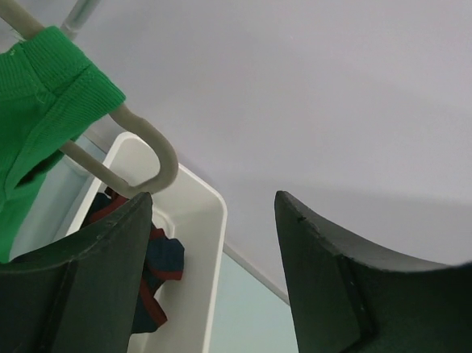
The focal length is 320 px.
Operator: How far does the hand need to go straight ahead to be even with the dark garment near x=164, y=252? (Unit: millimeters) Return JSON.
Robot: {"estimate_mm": 148}
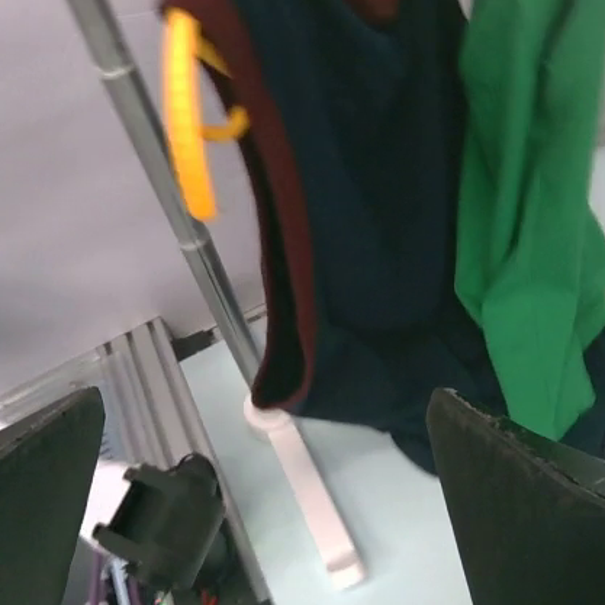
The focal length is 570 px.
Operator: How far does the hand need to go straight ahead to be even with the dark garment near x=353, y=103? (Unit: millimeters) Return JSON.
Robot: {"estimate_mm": 231}
